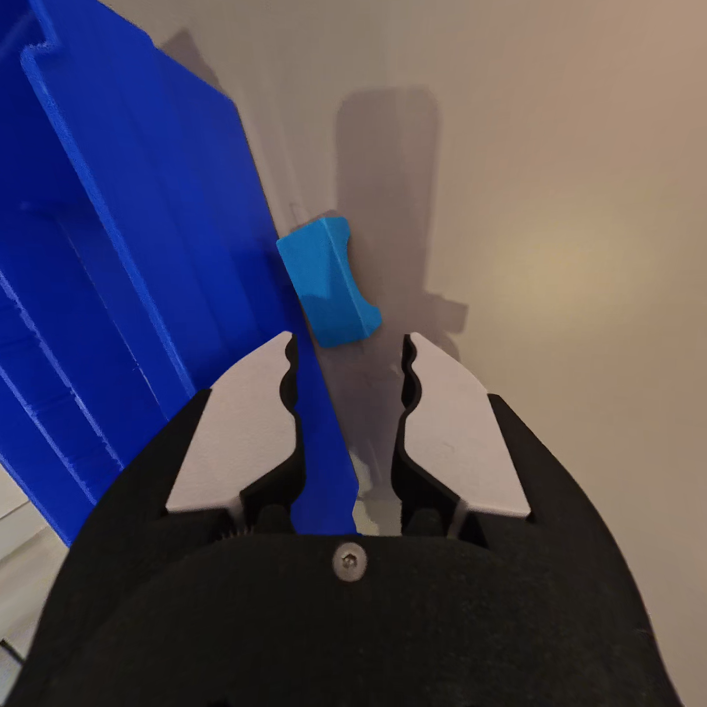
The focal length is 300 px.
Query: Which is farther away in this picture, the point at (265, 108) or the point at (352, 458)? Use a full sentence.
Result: Looking at the point at (265, 108) and the point at (352, 458), the one further back is the point at (352, 458).
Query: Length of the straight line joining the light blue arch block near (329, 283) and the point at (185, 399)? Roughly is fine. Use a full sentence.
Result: The distance separating the light blue arch block near (329, 283) and the point at (185, 399) is roughly 0.20 metres.
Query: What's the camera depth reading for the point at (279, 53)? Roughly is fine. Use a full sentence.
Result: The image puts the point at (279, 53) at a depth of 0.14 metres.
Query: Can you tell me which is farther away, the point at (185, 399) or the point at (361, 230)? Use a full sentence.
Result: When the point at (185, 399) and the point at (361, 230) are compared by camera distance, the farther is the point at (185, 399).
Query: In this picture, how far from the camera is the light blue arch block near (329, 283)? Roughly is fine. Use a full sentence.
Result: The distance from the camera to the light blue arch block near (329, 283) is 0.15 metres.
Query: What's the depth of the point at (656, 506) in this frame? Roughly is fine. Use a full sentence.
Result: The point at (656, 506) has a depth from the camera of 0.16 metres.
